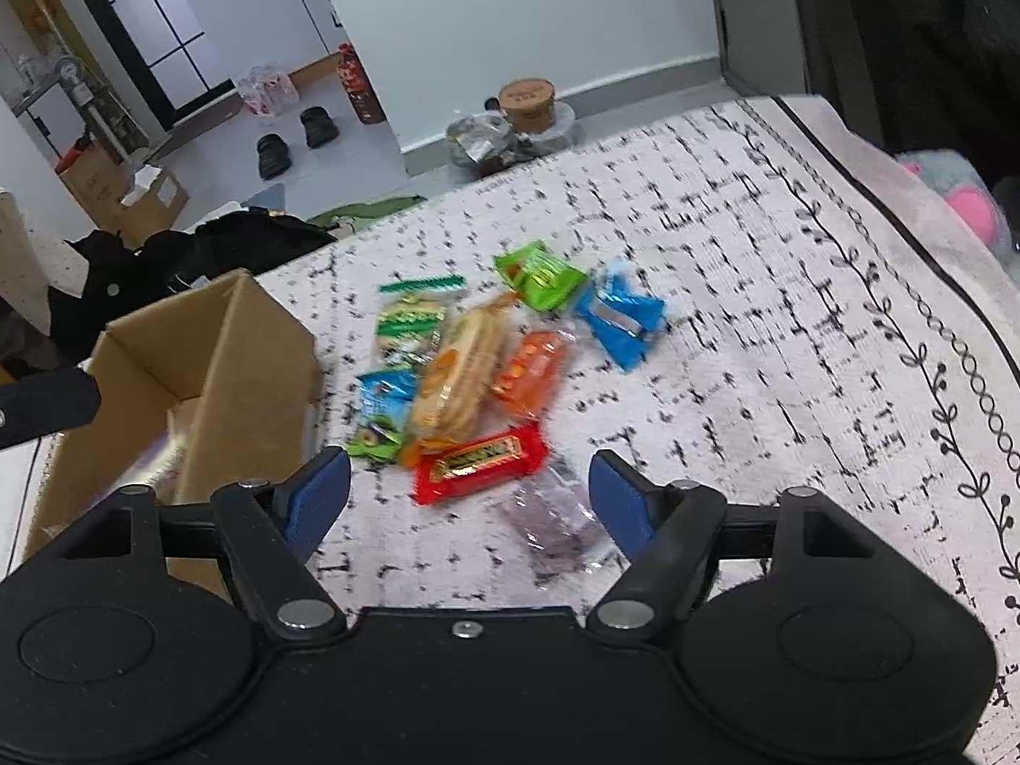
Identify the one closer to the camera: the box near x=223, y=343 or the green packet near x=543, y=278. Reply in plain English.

Between the box near x=223, y=343 and the green packet near x=543, y=278, the one more in the foreground is the box.

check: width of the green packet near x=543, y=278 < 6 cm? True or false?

True.

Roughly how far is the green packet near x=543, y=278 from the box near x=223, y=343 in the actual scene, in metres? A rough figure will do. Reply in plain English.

The 3D distance between the green packet near x=543, y=278 and the box near x=223, y=343 comes to 0.19 m.

